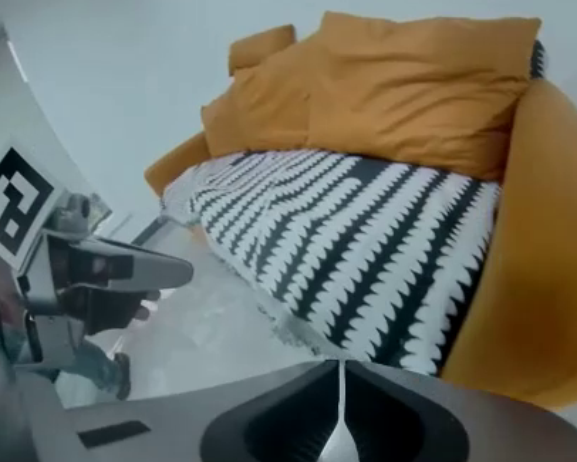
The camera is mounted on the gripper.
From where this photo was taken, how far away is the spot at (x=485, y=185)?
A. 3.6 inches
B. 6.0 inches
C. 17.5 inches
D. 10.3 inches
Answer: D. 10.3 inches
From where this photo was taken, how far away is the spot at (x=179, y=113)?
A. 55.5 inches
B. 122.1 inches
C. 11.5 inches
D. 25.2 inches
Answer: A. 55.5 inches
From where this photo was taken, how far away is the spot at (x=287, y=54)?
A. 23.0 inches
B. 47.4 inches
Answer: A. 23.0 inches
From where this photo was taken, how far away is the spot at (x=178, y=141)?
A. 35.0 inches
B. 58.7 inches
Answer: B. 58.7 inches
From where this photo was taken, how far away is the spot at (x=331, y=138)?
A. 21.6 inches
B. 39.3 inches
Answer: A. 21.6 inches
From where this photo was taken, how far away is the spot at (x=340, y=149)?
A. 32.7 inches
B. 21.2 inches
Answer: B. 21.2 inches
